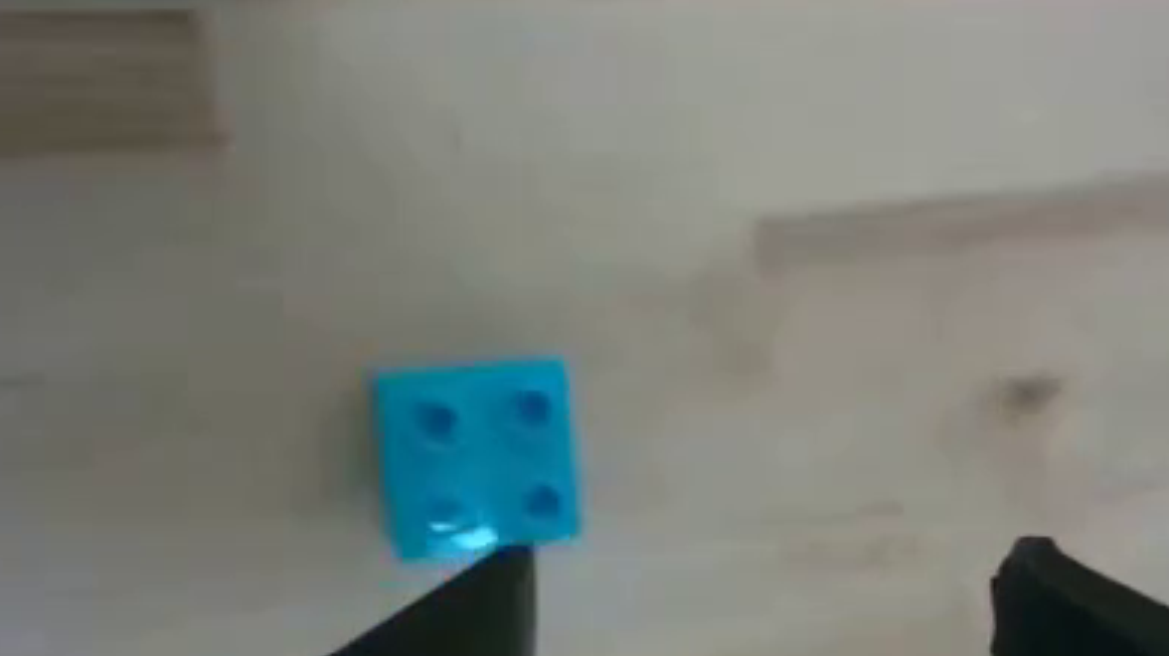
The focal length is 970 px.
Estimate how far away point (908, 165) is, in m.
0.21
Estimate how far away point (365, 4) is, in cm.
16.7
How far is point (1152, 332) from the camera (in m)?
0.24
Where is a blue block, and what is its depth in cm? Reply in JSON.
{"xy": [475, 418], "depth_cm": 15.9}
